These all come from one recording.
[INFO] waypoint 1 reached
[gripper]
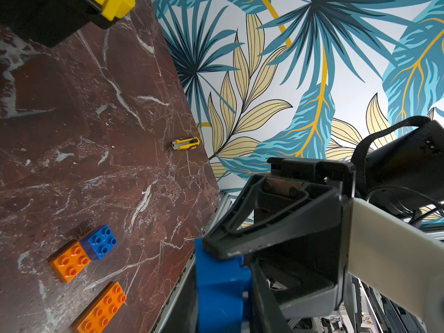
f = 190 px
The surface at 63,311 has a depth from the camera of 23.0 cm.
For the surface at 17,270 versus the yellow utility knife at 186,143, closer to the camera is the surface at 17,270.
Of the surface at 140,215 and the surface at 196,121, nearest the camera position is the surface at 140,215.
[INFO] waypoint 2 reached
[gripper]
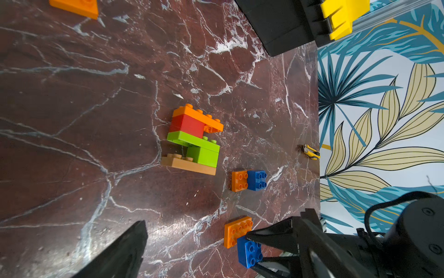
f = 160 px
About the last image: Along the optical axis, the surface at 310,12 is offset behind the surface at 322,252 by 19.0 cm.
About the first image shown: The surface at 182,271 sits 43.7 cm from the camera.
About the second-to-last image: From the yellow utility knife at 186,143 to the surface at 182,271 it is 32.2 cm.
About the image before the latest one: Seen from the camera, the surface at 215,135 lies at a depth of 73.9 cm.
